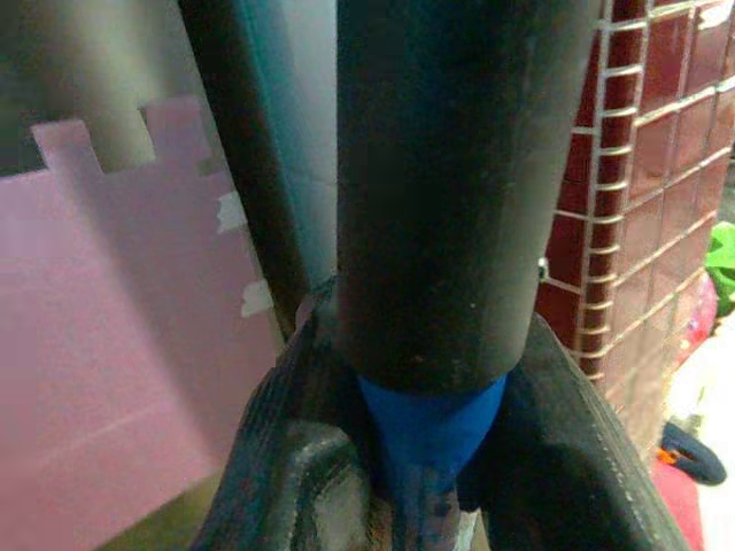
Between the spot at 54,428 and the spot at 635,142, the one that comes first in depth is the spot at 635,142.
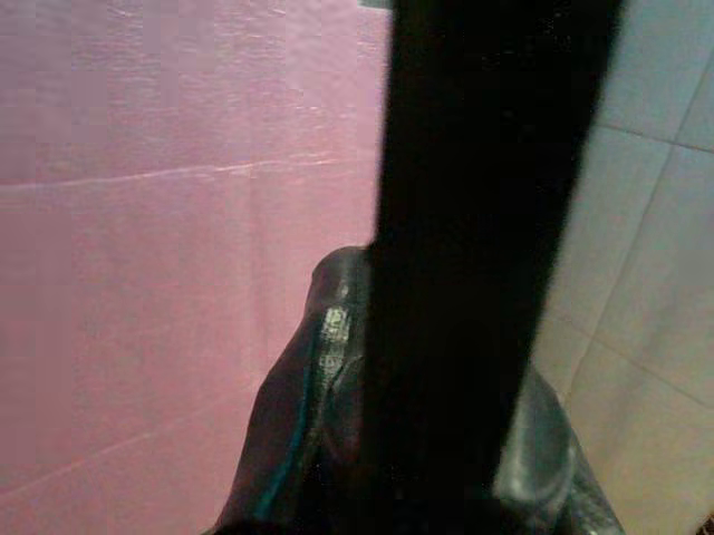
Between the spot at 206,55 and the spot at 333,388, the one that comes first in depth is the spot at 333,388.
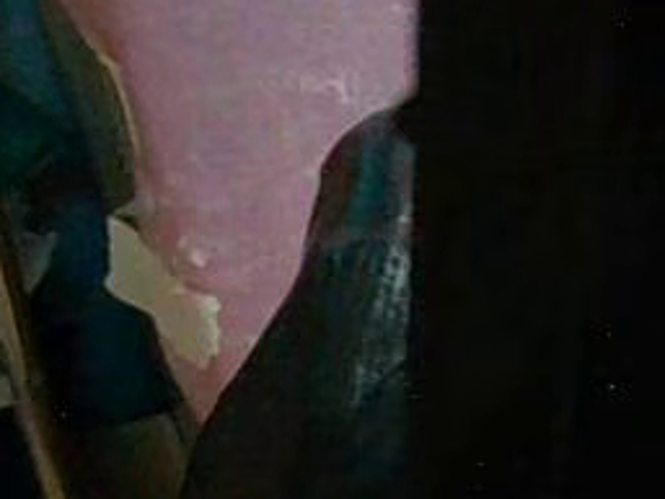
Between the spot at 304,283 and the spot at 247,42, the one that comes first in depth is the spot at 304,283.
